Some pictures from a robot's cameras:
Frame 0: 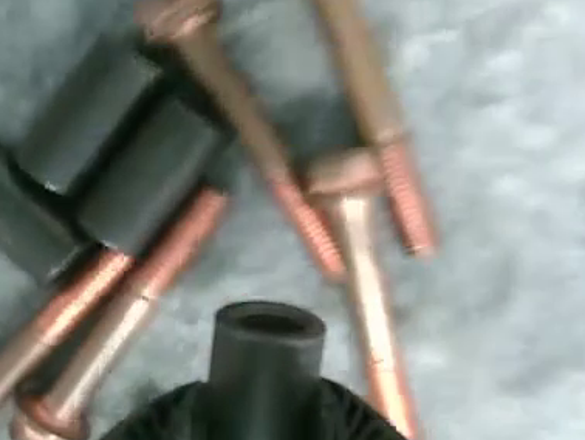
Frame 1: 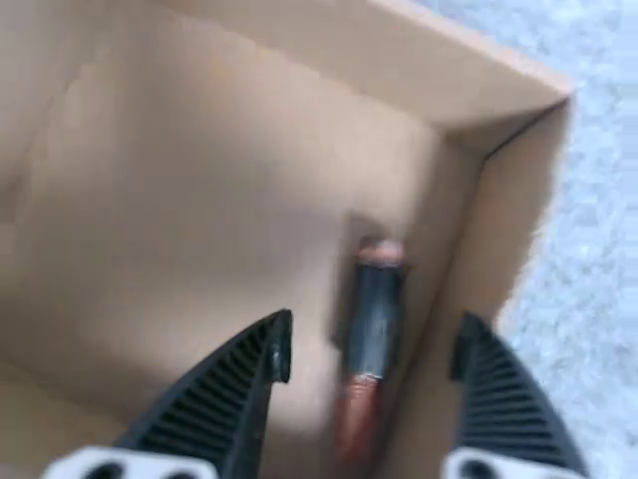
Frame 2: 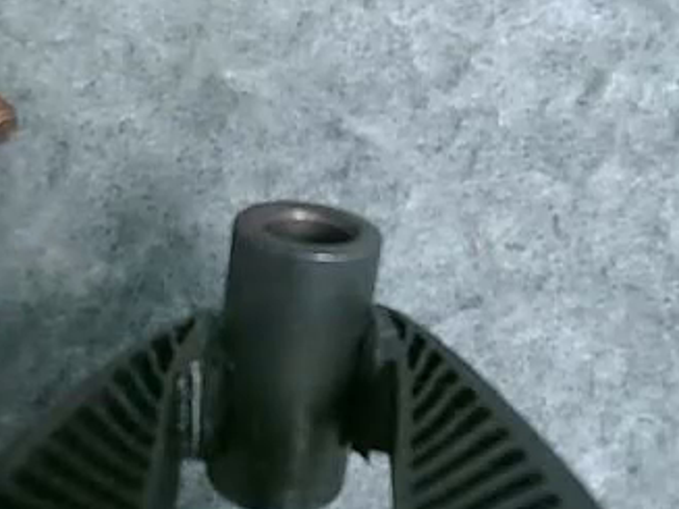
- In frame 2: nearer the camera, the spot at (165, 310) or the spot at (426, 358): spot at (426, 358)
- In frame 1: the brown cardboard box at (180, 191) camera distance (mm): 162
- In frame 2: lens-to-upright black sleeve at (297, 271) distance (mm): 112
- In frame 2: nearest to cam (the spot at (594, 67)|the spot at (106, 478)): spot at (106, 478)
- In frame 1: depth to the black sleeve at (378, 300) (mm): 149
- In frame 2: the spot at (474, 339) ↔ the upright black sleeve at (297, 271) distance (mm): 70
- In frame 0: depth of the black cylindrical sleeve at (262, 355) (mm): 111
